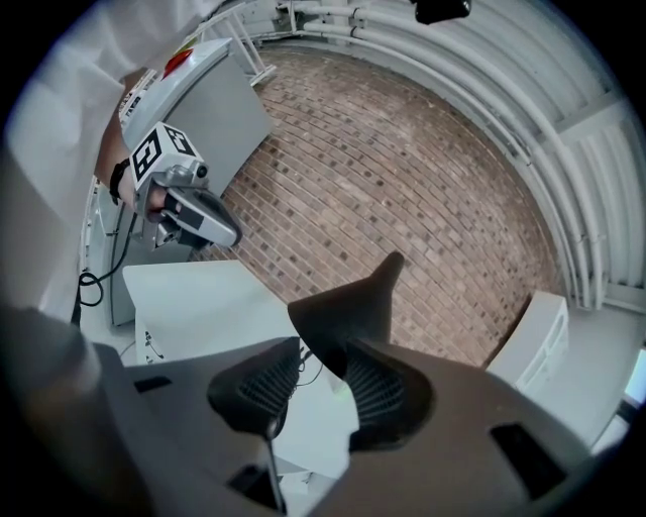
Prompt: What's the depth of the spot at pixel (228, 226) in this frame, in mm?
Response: 160 mm

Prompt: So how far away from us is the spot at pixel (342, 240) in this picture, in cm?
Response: 75.7 cm

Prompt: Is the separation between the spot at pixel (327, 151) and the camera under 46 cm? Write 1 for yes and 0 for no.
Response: 0

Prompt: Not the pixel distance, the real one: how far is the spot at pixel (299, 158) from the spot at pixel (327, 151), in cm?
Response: 16.1 cm

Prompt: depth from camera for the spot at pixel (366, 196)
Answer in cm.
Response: 72.7 cm

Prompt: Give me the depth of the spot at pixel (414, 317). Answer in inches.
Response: 28.8 in

